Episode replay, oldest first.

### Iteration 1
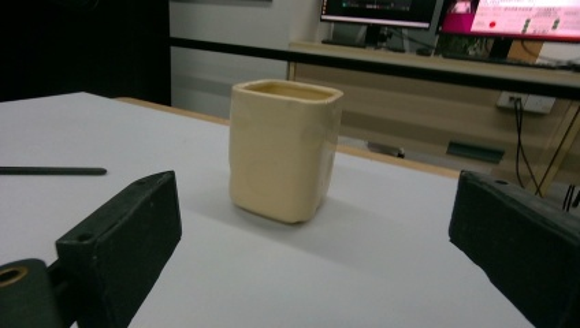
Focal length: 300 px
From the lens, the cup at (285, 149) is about 22.4 centimetres away.
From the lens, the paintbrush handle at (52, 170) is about 29.7 centimetres away.
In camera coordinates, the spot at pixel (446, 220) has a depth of 28.7 centimetres.
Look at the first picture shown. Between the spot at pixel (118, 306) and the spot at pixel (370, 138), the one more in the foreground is the spot at pixel (118, 306).

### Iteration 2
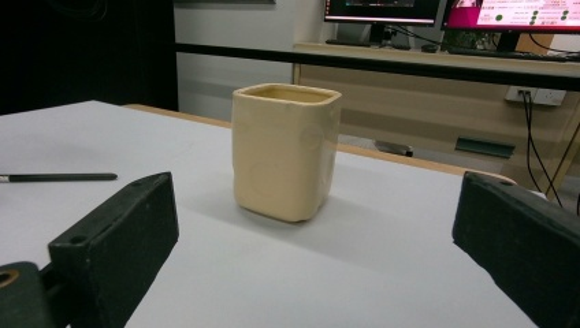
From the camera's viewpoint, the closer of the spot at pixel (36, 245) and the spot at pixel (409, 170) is the spot at pixel (36, 245).
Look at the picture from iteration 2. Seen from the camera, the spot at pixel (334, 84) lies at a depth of 143.0 centimetres.

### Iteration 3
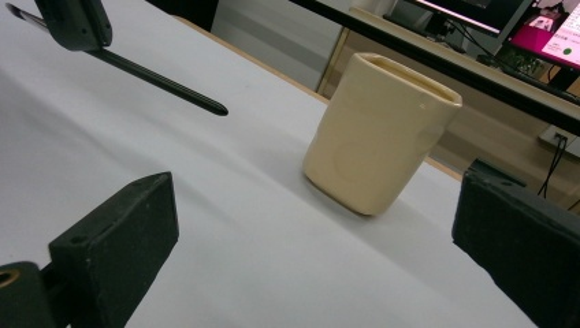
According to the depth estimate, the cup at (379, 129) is 20.5 centimetres from the camera.
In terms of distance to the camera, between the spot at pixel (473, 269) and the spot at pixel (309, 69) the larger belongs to the spot at pixel (309, 69).
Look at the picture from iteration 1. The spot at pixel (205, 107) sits 176.8 centimetres from the camera.
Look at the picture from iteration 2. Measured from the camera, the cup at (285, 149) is 23.2 centimetres away.
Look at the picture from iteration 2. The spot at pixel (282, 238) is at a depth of 24.5 centimetres.
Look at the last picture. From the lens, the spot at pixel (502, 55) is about 164.0 centimetres away.
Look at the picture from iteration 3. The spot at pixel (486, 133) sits 121.4 centimetres from the camera.
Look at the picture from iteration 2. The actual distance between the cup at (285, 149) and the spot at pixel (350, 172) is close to 16.6 centimetres.
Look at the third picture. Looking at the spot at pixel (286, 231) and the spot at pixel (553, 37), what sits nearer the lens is the spot at pixel (286, 231).
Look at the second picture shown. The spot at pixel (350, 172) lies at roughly 37.5 centimetres from the camera.
